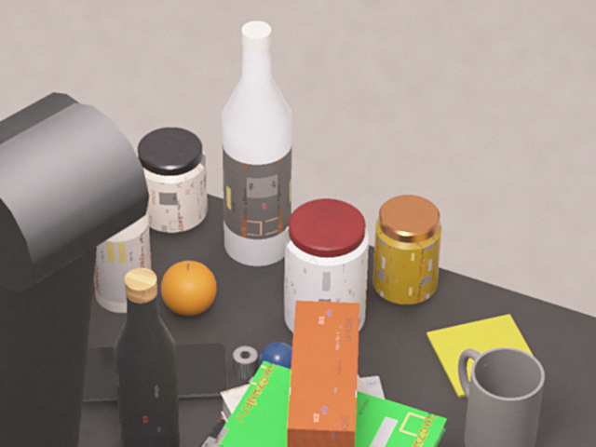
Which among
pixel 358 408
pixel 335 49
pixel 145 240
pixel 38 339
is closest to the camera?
pixel 38 339

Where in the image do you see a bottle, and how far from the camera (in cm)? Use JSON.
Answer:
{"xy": [256, 157], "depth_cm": 208.0}

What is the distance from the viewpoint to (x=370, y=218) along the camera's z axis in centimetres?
332.9

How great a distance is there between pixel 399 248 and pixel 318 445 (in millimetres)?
348

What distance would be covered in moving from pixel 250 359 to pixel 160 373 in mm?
179

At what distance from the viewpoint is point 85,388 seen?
2034 millimetres

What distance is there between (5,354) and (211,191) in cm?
192.7

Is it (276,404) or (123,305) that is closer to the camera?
(276,404)

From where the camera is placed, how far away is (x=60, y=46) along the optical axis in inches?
145.02

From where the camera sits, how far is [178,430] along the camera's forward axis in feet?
6.465

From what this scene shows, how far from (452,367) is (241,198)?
0.295 meters

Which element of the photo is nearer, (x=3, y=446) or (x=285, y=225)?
(x=3, y=446)

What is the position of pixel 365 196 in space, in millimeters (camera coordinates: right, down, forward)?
(117, -46, 3370)

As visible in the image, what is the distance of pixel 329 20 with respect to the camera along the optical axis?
12.315 ft

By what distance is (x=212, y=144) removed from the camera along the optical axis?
3.471 meters

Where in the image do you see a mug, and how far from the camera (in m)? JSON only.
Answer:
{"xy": [502, 382], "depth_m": 1.984}

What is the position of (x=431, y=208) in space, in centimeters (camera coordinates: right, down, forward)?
(14.5, -1.7, 210.0)

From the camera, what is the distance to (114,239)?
6.749 feet

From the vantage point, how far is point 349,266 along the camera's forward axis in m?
2.022
